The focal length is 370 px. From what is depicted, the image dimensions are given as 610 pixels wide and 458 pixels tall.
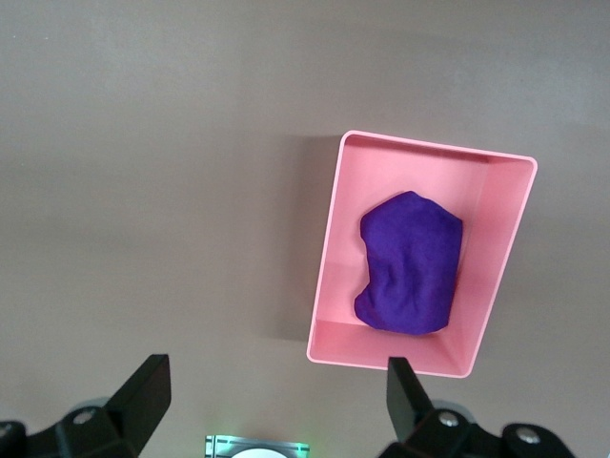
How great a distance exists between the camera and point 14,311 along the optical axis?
0.607m

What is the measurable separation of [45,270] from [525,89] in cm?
77.4

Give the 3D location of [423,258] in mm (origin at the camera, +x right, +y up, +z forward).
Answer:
(177, -42, 562)

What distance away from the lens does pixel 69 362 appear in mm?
638

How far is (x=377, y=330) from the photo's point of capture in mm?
612

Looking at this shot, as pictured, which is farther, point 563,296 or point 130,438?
point 563,296

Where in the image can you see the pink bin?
(326, 267)

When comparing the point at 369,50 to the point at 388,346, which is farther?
the point at 388,346

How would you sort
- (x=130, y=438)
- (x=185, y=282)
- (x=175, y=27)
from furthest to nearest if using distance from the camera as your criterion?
(x=185, y=282) > (x=175, y=27) > (x=130, y=438)

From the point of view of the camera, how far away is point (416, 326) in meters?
0.586

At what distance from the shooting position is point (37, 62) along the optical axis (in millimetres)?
495

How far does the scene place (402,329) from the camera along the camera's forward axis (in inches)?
23.12

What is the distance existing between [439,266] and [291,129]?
305 millimetres

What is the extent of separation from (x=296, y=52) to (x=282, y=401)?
0.576 meters

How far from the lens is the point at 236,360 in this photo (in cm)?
63.9

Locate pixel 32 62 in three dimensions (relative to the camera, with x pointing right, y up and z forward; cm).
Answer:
(-37.2, 22.7, 49.5)

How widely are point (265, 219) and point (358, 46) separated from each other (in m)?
0.276

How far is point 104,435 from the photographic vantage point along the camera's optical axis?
0.320ft
